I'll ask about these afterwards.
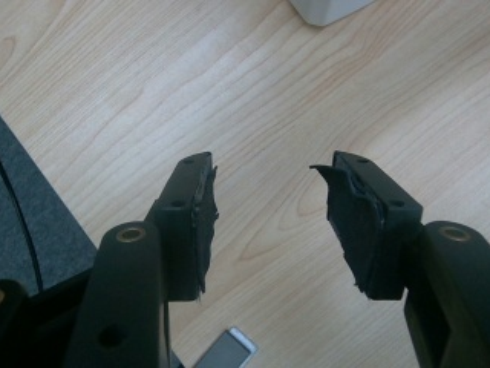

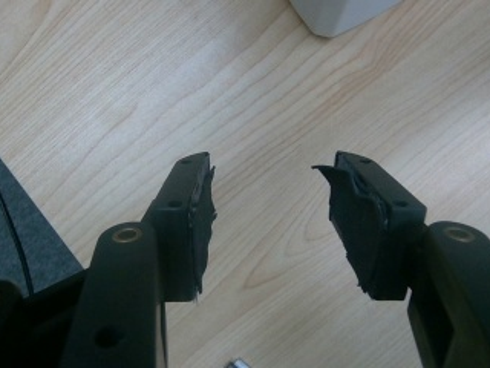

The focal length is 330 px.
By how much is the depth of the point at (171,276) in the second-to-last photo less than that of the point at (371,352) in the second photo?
10.9 cm
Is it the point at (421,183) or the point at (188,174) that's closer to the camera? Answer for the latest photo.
the point at (188,174)
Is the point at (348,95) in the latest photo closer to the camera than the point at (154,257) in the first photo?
no
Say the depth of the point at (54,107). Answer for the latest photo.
around 21.1 cm
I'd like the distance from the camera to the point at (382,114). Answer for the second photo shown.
around 20.0 cm
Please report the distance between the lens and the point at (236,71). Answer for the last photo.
around 20.6 cm
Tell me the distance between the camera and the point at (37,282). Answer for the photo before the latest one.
around 87.6 cm
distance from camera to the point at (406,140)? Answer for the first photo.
around 21.0 cm
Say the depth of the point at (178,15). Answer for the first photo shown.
around 22.6 cm
